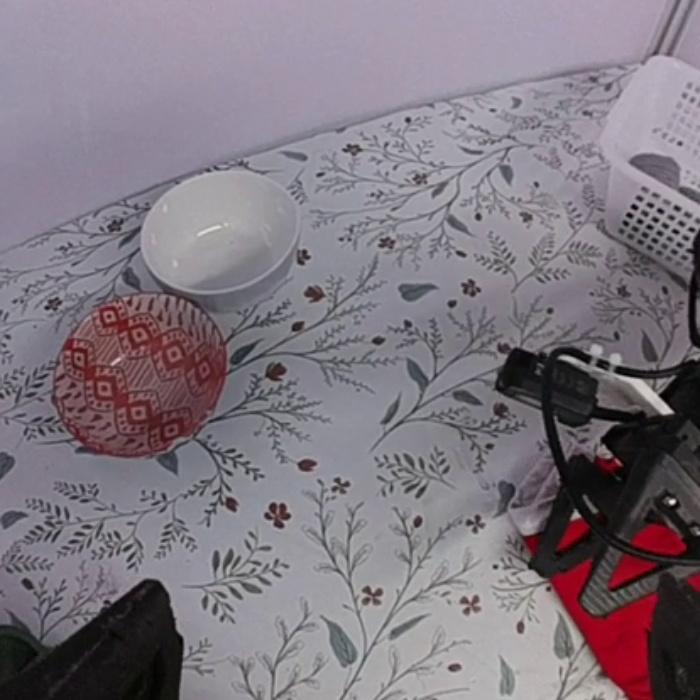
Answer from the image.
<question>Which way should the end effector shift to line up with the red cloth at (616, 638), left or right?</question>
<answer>right</answer>
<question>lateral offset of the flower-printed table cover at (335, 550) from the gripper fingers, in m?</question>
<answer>left by 0.049</answer>
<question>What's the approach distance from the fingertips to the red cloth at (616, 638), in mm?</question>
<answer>140</answer>
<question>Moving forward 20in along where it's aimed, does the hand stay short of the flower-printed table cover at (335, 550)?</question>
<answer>No.</answer>
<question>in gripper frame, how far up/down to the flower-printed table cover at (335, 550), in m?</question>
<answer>down by 0.188</answer>
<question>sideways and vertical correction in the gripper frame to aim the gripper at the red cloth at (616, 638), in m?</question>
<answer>right by 0.130; down by 0.230</answer>
